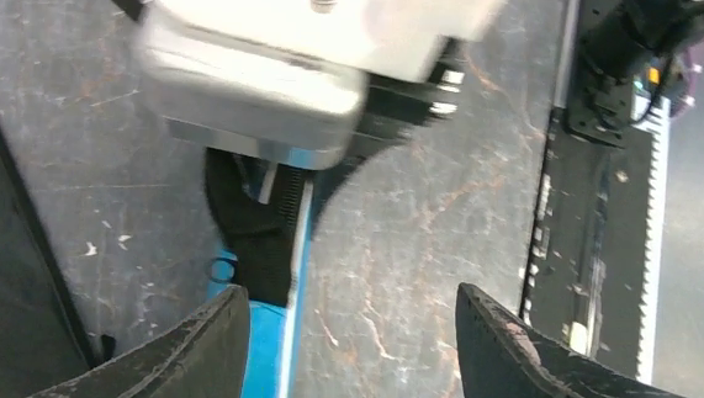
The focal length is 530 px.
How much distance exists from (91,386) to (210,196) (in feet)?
0.39

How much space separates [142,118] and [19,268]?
0.15 m

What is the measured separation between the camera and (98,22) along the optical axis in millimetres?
467

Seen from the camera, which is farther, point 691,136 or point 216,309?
point 691,136

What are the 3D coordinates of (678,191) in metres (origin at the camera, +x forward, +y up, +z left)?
(0.531, 0.007, -0.329)

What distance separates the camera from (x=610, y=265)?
0.49 metres

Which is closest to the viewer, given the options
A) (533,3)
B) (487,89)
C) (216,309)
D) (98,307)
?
(216,309)

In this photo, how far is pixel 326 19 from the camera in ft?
0.31

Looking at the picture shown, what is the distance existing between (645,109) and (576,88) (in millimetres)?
84

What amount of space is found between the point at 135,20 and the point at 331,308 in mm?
303

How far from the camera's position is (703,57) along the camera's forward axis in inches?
23.44

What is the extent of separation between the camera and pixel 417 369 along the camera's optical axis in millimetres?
424

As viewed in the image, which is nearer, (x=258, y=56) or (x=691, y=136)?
(x=258, y=56)

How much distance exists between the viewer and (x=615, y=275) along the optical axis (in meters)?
0.48

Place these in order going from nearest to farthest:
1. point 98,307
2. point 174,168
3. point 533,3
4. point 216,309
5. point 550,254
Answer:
1. point 216,309
2. point 98,307
3. point 174,168
4. point 550,254
5. point 533,3

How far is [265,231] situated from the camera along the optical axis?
188 mm

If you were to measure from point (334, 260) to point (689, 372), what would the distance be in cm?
34.0

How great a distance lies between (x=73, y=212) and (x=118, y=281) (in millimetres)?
65

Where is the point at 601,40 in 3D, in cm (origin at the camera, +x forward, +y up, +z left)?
(53.2, 15.7, -24.6)

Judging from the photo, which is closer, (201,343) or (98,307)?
(201,343)

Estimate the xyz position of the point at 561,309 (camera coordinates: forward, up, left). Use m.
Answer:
(0.466, -0.099, -0.186)

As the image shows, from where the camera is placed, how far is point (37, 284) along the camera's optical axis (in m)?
0.37

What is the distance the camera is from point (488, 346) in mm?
105
